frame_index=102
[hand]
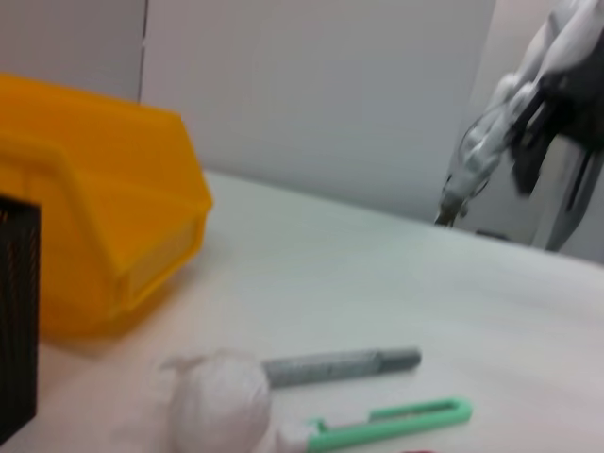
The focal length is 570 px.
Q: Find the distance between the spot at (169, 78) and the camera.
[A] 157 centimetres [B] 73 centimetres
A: [B] 73 centimetres
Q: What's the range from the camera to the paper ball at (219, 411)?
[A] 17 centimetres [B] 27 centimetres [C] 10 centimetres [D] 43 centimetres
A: [B] 27 centimetres
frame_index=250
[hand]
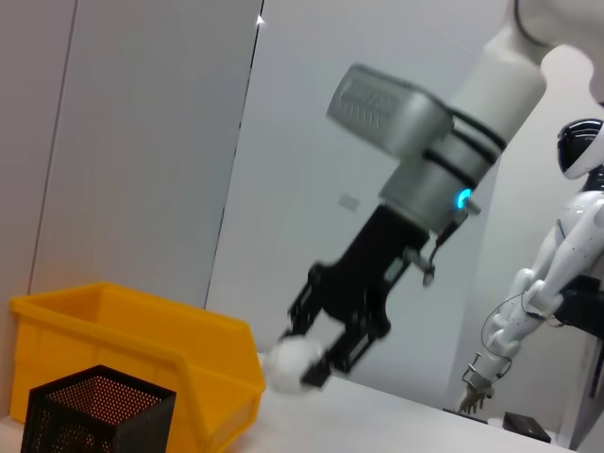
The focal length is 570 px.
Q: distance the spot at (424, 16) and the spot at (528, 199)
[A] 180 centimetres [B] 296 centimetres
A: [A] 180 centimetres
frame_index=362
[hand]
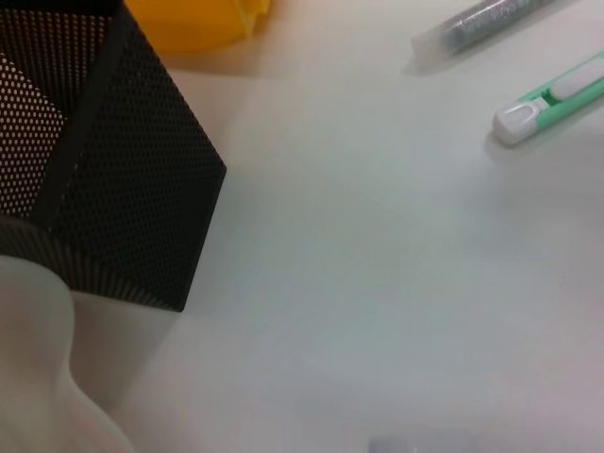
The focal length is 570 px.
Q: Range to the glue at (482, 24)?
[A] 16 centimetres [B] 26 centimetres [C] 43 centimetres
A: [B] 26 centimetres
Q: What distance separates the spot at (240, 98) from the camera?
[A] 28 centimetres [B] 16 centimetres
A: [A] 28 centimetres
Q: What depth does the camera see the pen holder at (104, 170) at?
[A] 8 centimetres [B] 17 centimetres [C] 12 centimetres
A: [B] 17 centimetres
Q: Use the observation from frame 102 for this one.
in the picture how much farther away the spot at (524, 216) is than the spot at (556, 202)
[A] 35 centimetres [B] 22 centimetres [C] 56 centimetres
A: [C] 56 centimetres
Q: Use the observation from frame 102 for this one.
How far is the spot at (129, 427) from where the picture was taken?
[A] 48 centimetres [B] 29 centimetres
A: [B] 29 centimetres
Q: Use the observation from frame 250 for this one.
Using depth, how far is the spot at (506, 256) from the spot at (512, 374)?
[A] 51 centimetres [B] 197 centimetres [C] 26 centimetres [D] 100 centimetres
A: [A] 51 centimetres
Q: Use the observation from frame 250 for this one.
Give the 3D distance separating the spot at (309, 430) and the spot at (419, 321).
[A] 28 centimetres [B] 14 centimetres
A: [A] 28 centimetres
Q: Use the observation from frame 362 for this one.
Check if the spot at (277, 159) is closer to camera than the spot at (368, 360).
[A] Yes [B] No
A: [B] No
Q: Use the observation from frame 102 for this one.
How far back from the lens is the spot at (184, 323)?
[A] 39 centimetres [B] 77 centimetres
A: [A] 39 centimetres
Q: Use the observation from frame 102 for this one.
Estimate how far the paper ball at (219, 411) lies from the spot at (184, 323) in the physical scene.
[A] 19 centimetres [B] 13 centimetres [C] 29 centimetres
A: [B] 13 centimetres
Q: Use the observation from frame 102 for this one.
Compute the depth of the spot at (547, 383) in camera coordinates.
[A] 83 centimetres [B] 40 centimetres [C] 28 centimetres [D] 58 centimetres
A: [B] 40 centimetres
